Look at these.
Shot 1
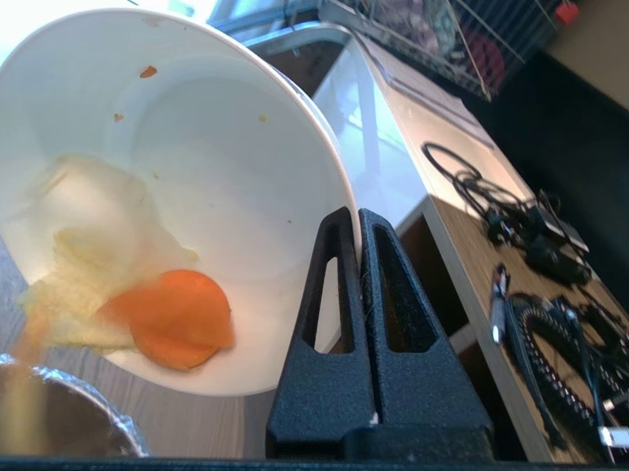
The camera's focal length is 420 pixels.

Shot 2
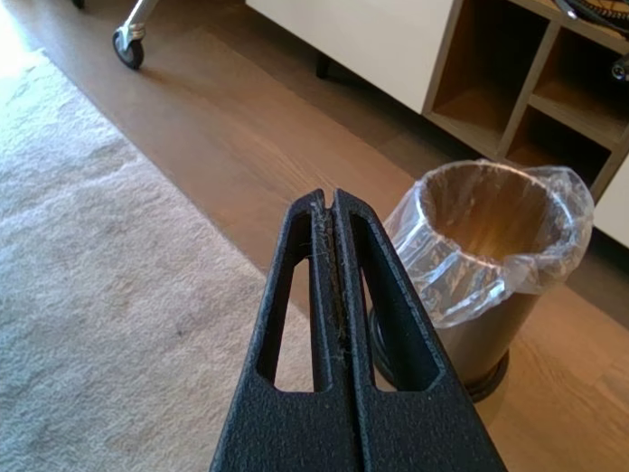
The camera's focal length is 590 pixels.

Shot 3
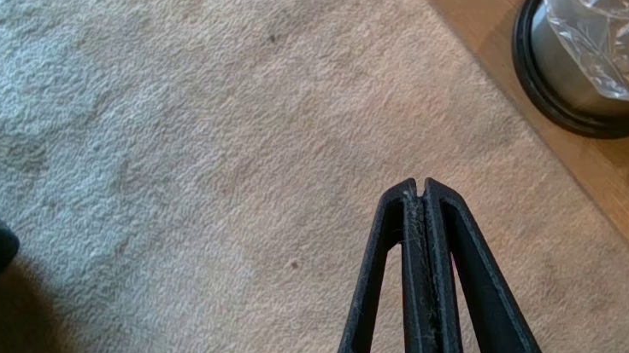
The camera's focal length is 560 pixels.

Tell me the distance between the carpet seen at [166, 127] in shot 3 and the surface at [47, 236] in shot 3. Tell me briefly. Estimated: 19.4 cm.
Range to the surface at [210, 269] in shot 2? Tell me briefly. 104.1 cm from the camera.
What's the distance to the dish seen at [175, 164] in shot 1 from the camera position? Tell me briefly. Around 17.4 cm.
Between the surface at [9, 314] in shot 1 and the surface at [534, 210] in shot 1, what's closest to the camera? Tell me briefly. It's the surface at [534, 210] in shot 1.
